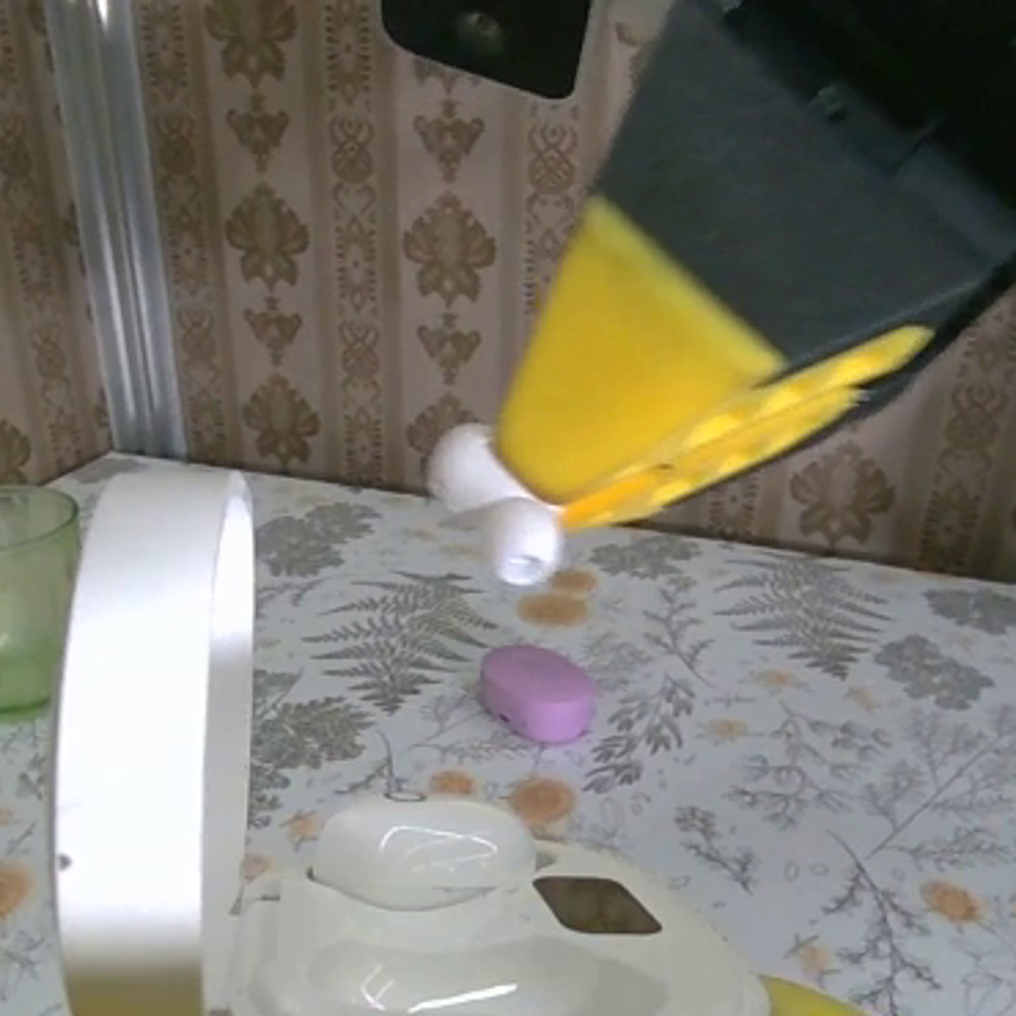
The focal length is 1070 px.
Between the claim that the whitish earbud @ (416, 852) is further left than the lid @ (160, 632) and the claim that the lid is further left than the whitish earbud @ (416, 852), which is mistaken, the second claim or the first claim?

the first claim

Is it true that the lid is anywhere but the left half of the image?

no

